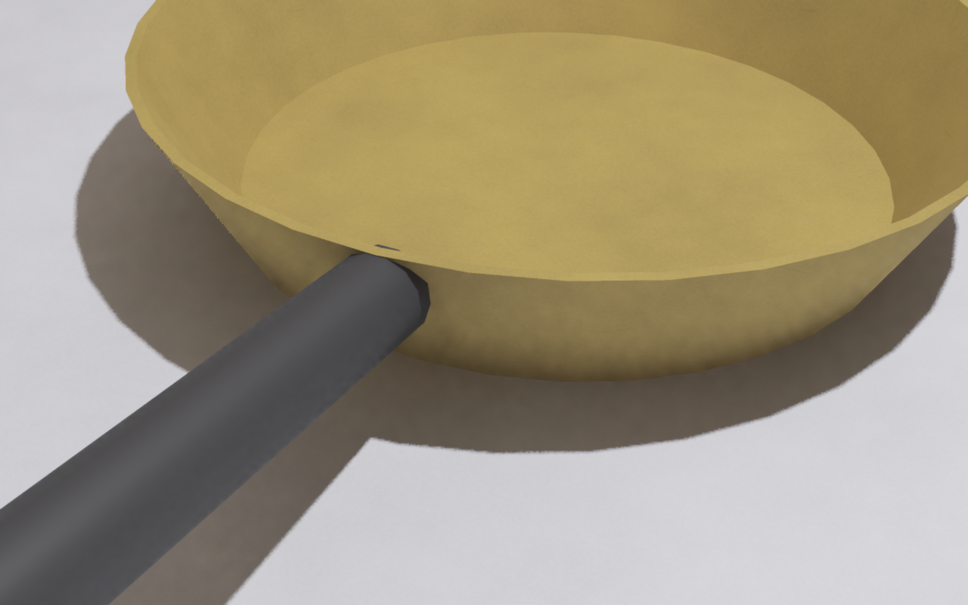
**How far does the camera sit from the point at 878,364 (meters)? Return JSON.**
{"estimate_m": 0.356}

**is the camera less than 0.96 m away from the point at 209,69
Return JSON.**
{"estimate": true}

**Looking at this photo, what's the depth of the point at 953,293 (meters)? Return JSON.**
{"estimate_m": 0.381}

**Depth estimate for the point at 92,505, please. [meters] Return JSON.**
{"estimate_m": 0.221}

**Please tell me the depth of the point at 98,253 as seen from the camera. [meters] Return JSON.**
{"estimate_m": 0.393}

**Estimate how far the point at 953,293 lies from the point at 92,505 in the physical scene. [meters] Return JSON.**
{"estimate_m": 0.244}

